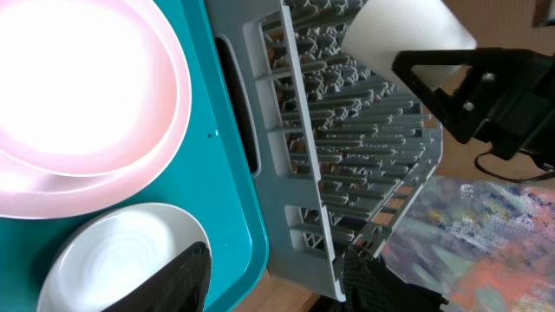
Q: hand lined up w/ the teal tray at pixel column 203, row 185 to within 50 mm? Write 1 for yes and 0 for no.
A: 0
Q: tcp to the teal tray at pixel column 203, row 185 along the approach axis, how far
Answer in mm. Number only.
A: 181
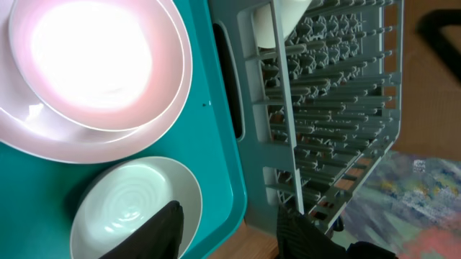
Q: hand lined up w/ the bowl at pixel column 99, row 61 to within 49 mm? Write 1 for yes and 0 for no.
A: 0
Q: tcp to the teal tray at pixel column 44, row 184 along the approach axis, how far
Answer in mm. Number only.
A: 84
